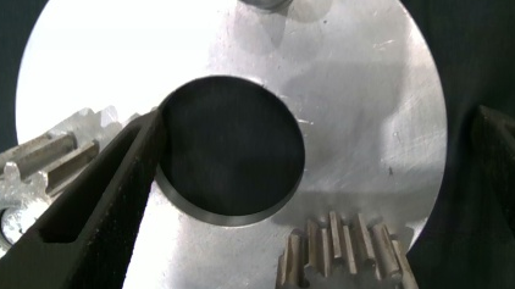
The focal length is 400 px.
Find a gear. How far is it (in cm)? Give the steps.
Location: (345, 287)
Edge pixels: (277, 279), (414, 279)
Size in pixels = 414 - 277 = 137 px
Real size ≈ 3.7 cm
Depth = focal length * real size / size in pixels = 400 * 3.7 / 137 = 10.8 cm
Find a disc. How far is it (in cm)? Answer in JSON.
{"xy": [145, 28], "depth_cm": 11.3}
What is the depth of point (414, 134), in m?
0.121
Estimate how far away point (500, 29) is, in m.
0.114
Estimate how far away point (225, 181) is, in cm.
13.4
